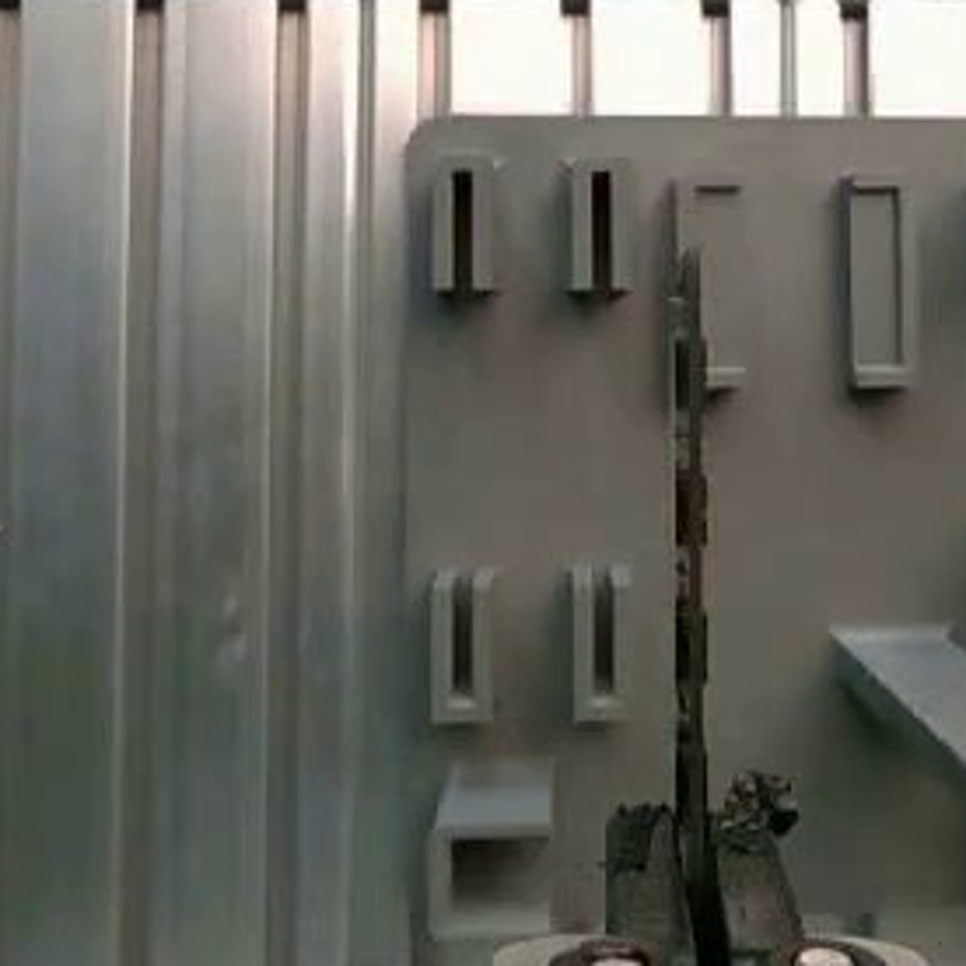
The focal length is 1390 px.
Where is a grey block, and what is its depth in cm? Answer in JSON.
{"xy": [491, 813], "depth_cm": 34.0}
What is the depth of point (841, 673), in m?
0.374
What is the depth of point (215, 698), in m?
0.375
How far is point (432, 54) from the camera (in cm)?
39.0
